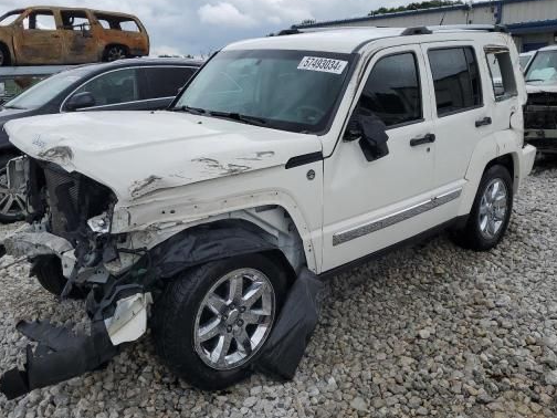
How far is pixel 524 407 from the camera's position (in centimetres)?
295

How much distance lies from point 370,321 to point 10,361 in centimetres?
241

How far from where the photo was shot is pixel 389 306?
397 centimetres

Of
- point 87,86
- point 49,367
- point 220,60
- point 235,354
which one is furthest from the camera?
point 87,86

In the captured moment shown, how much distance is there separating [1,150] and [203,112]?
3.25 m

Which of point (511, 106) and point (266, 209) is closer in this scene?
point (266, 209)

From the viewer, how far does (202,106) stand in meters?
3.89

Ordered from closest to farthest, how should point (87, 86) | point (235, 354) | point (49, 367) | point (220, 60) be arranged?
1. point (49, 367)
2. point (235, 354)
3. point (220, 60)
4. point (87, 86)

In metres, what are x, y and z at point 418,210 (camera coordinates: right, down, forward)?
(1.04, 0.01, 3.93)

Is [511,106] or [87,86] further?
[87,86]

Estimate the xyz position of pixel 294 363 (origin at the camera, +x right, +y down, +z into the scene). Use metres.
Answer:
(0.09, 0.90, 3.11)

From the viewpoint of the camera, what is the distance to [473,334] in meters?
3.63

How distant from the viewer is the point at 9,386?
7.90 feet

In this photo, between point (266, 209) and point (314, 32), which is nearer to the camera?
point (266, 209)

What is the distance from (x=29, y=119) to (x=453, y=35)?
129 inches

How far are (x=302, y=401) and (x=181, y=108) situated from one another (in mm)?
2342

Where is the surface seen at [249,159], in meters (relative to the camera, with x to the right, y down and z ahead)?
(-0.15, -0.26, 2.75)

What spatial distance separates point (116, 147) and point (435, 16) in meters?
27.5

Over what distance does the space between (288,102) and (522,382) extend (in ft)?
7.24

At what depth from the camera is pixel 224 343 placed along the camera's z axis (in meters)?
2.92

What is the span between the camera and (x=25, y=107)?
6.14m

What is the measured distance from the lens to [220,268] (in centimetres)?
274

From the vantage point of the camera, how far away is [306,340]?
124 inches
